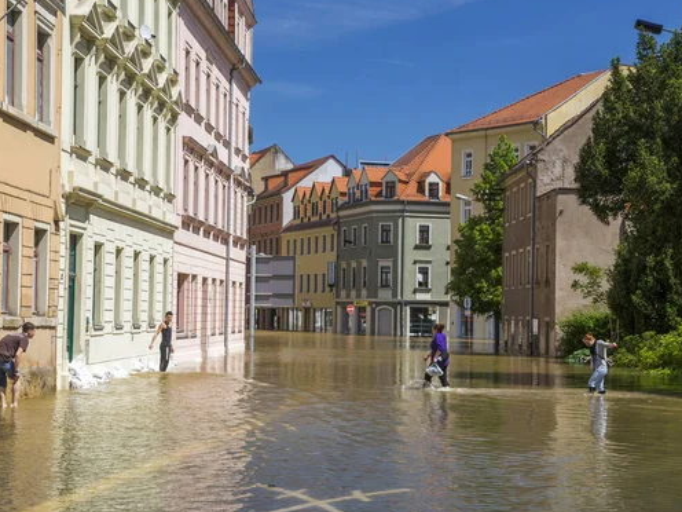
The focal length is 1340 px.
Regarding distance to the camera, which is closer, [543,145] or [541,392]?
[541,392]

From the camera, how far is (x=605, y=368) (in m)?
29.3

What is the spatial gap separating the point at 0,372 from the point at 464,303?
57.0 metres

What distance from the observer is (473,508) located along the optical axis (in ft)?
37.6

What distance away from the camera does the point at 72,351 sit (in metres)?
30.0

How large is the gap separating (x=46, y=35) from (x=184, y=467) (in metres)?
14.3

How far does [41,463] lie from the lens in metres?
14.0

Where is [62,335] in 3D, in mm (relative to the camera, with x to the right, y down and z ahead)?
(-5658, 1607, 27319)

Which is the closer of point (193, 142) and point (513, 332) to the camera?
point (193, 142)

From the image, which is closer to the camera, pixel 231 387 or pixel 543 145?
pixel 231 387

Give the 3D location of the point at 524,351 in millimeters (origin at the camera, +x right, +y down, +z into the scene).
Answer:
(8733, 4547, 63631)

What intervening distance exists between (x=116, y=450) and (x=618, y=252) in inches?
1369

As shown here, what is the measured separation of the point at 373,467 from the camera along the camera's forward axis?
14.4 metres

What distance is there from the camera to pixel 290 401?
84.3 ft

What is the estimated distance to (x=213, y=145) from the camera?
50.9 m

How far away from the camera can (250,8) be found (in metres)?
61.2

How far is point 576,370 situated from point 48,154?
2302 cm

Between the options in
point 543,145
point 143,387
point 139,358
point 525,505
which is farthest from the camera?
point 543,145

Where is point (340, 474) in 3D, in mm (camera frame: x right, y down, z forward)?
(-7, 2245, 13806)

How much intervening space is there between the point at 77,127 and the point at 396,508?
1986 cm

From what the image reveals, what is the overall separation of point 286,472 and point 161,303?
2736cm

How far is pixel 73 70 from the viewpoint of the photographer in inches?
1132

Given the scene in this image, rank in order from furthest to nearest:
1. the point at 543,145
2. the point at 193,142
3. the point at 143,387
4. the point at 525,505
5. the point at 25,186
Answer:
the point at 543,145
the point at 193,142
the point at 143,387
the point at 25,186
the point at 525,505
